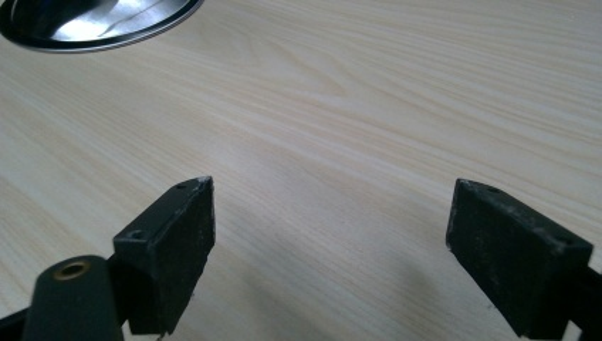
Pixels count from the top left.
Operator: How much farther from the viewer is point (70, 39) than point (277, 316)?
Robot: 98 mm
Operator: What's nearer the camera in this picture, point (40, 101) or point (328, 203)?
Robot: point (328, 203)
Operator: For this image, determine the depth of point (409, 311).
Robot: 105 mm
